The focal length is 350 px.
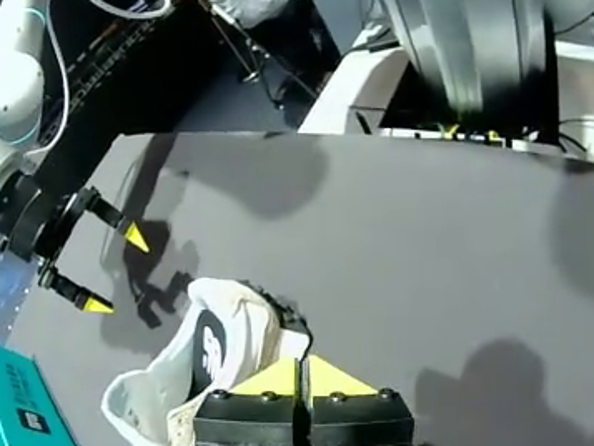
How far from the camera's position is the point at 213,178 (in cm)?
56.6

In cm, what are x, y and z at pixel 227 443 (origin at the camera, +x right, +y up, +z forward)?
(-1.8, -5.3, 7.3)

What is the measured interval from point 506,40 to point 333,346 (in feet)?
1.977

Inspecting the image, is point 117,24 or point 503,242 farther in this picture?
point 117,24

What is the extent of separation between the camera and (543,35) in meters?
0.491

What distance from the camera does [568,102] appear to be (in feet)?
1.796

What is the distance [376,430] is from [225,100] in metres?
2.581

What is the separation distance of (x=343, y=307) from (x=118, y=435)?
0.373m

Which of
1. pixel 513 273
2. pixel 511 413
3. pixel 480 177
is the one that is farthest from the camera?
pixel 480 177

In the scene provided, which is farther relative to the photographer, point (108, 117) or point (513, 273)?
point (108, 117)

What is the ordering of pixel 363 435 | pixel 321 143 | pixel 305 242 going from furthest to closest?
pixel 321 143 > pixel 305 242 > pixel 363 435

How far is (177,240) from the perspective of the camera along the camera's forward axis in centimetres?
52.8

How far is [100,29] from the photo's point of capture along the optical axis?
2.002 metres

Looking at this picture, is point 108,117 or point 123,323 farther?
point 108,117

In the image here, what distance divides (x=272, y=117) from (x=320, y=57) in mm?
537

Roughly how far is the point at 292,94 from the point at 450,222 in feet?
6.129

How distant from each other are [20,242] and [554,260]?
1.649ft

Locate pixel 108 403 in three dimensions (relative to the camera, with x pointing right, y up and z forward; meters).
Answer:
(-0.149, -0.139, 0.220)

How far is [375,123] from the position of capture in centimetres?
77.4

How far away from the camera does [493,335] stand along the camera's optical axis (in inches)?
10.10

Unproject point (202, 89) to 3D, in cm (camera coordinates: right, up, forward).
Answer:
(-78.8, 109.6, 268.0)

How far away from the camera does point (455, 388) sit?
25.0cm

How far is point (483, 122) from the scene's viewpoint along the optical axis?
656mm
